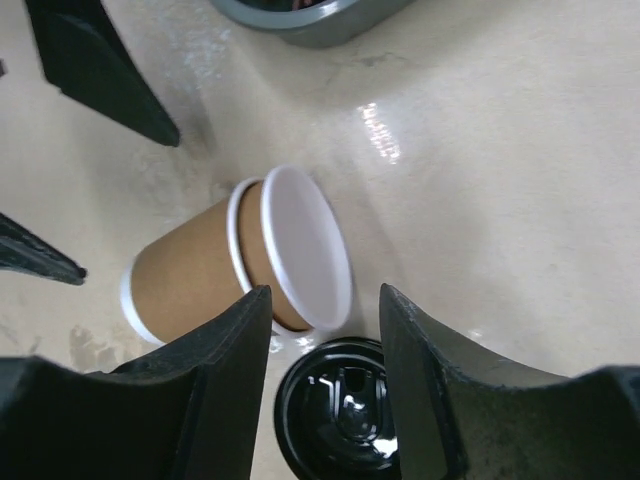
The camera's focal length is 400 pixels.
the black lid lateral offset	right: 4mm
